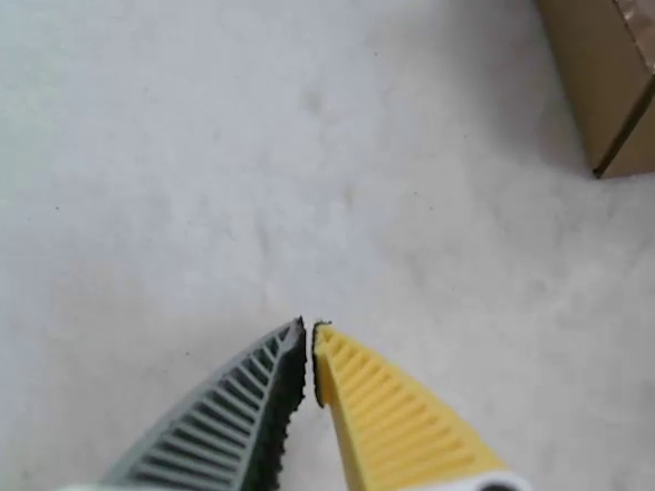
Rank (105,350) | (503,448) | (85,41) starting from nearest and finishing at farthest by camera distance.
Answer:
(503,448)
(105,350)
(85,41)

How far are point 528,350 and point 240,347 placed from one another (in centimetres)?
9.6

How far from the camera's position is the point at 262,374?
11.3cm

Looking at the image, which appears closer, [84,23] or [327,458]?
[327,458]

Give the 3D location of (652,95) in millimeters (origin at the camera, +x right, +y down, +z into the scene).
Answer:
(87, -40, 134)

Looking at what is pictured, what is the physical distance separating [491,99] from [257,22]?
117 millimetres

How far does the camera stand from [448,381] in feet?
0.524

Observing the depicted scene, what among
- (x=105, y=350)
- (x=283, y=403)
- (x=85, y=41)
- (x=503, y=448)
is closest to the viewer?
(x=283, y=403)

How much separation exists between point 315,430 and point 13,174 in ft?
0.598

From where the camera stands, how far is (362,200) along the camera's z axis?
19.1 cm

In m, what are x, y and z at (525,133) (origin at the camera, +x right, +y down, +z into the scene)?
(0.074, -0.042, 0.187)

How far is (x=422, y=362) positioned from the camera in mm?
164

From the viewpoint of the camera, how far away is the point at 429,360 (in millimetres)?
163

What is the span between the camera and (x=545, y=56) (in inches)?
7.75

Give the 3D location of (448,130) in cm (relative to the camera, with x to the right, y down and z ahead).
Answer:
(4.7, -4.5, 19.5)

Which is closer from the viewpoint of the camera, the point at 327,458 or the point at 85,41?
the point at 327,458

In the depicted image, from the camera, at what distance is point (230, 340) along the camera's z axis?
0.593 feet

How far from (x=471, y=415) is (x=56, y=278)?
167 mm

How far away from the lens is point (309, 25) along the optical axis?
232 millimetres

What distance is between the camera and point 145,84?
23.9 centimetres

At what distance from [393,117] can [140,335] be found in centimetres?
12.9

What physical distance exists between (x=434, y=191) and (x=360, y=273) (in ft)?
0.137

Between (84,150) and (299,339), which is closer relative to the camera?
(299,339)
